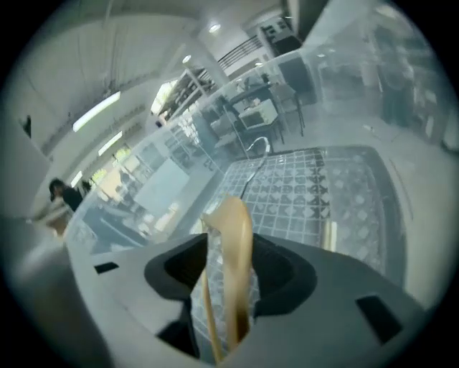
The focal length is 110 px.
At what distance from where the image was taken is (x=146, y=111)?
3.243 m

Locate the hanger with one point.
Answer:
(234,233)

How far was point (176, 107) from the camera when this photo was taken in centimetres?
222.1

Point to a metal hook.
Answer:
(267, 146)

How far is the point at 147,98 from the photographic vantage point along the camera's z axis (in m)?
2.546

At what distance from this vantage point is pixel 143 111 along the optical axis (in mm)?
3109

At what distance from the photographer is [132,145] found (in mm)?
3850
